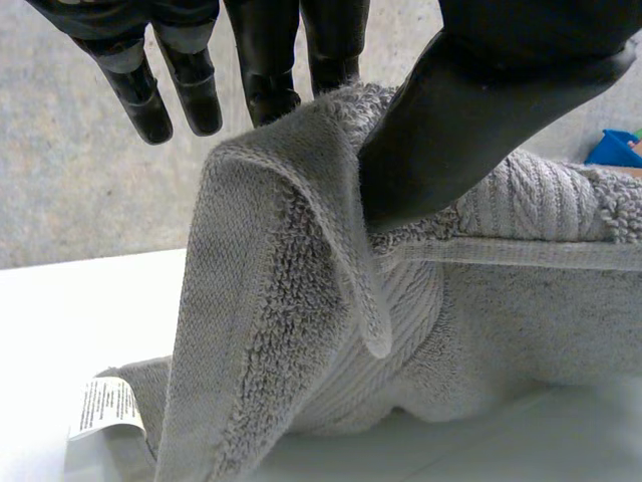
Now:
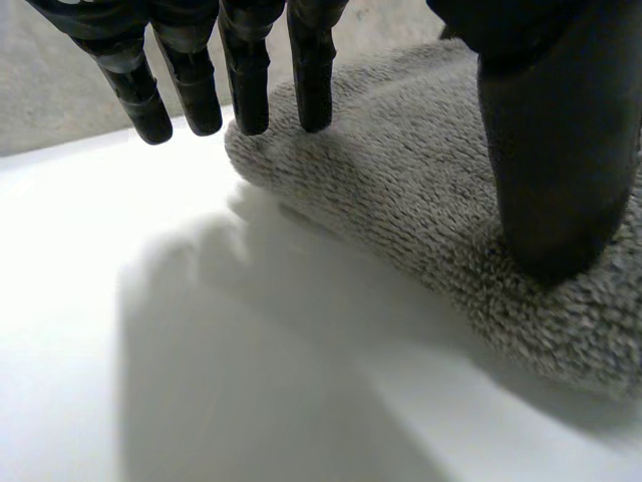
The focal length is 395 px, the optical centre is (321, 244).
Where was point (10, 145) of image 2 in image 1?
[124, 246]
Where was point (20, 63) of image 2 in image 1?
[157, 184]
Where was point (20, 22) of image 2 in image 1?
[169, 155]
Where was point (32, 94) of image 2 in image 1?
[156, 209]
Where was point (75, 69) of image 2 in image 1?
[195, 193]
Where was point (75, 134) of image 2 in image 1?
[177, 243]
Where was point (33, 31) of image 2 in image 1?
[175, 162]
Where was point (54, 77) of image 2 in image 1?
[177, 197]
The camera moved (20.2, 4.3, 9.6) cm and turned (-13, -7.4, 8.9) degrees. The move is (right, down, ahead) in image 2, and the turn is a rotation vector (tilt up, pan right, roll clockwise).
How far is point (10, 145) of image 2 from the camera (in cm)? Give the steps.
Same point in image 1: (124, 246)
Lens distortion: small
With the camera's turn undone = (124, 246) rotated by (13, 7.4, -8.9) degrees = (177, 183)
Shift in x = 177 − 10 = 167 px
Pixels from centre = 177 − 321 = -144 px
Depth = (focal length × move right − pixels from centre × move ahead) / shift = (395 × 20.2 − (-144) × 9.6) / 167 = (7979 − (-1382.4)) / 167 = 9361.4 / 167 = 56.1 cm
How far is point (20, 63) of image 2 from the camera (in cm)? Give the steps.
Same point in image 1: (157, 184)
Lens distortion: small
With the camera's turn undone = (157, 184) rotated by (13, 7.4, -8.9) degrees = (193, 116)
Shift in x = 193 − 20 = 173 px
Pixels from centre = 193 − 321 = -128 px
Depth = (focal length × move right − pixels from centre × move ahead) / shift = (395 × 20.2 − (-128) × 9.6) / 173 = (7979 − (-1228.8)) / 173 = 9207.8 / 173 = 53.2 cm
